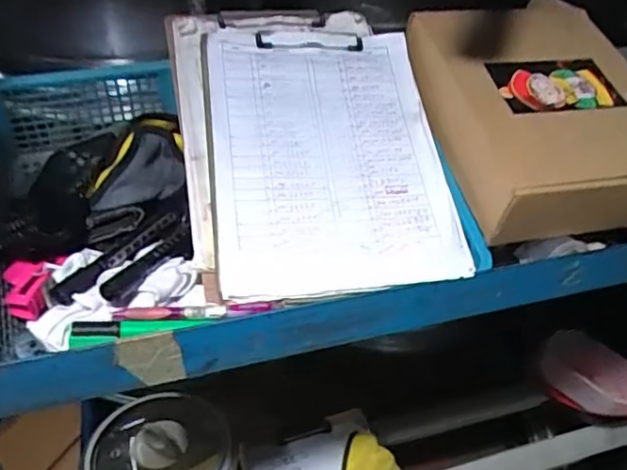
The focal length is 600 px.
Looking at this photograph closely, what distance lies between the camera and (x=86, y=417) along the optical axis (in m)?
0.960

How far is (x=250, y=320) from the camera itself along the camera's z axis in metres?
0.471

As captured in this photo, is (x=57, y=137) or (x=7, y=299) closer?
(x=7, y=299)

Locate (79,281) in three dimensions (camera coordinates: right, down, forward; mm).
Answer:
(-187, 37, 484)

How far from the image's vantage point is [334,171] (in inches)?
22.18

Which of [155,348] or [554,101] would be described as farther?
[554,101]

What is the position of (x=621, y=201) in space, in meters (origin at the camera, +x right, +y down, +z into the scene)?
(0.279, -0.030, 0.537)

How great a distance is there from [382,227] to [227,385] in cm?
115.9

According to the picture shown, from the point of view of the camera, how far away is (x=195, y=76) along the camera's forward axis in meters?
0.607

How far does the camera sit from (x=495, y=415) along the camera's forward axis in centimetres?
113.9

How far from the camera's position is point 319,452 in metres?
1.027

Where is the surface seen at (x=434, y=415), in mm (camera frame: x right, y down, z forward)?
(234, 350, 1148)

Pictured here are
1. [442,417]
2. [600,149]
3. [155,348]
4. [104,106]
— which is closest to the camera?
[155,348]

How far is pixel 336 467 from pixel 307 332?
58.6cm

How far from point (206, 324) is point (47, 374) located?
11.7cm

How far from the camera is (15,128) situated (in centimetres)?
64.3

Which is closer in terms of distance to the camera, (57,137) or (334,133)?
(334,133)

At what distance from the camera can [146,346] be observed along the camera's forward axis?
44.9cm

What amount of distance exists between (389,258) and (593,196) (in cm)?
18.6

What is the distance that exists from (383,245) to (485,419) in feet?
2.482

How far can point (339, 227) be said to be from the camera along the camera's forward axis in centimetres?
52.9

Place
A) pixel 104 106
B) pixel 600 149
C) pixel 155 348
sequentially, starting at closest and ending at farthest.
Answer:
pixel 155 348, pixel 600 149, pixel 104 106

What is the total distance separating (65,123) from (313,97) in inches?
10.89
